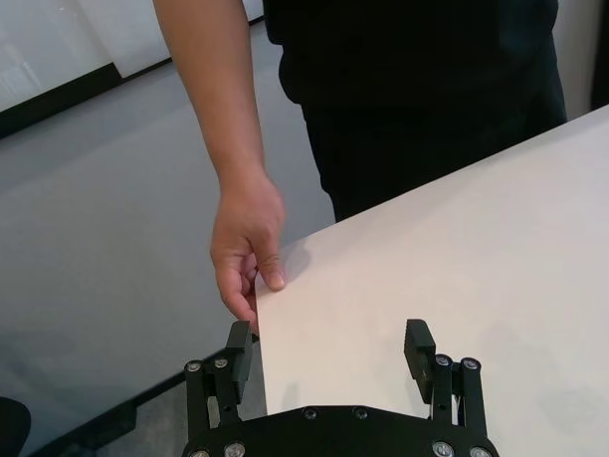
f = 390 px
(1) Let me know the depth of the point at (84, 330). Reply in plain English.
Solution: The distance between the lens and the point at (84, 330) is 1.281m.
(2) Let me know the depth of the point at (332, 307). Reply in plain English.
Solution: The distance between the lens and the point at (332, 307) is 0.311m.
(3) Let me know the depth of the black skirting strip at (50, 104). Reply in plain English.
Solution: The distance between the lens and the black skirting strip at (50, 104) is 1.002m.
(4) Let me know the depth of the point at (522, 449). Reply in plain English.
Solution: The distance between the lens and the point at (522, 449) is 0.172m.
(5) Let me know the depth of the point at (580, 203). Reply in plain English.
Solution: The distance between the lens and the point at (580, 203) is 0.297m.
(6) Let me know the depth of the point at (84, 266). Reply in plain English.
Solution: The distance between the lens and the point at (84, 266) is 1.198m.
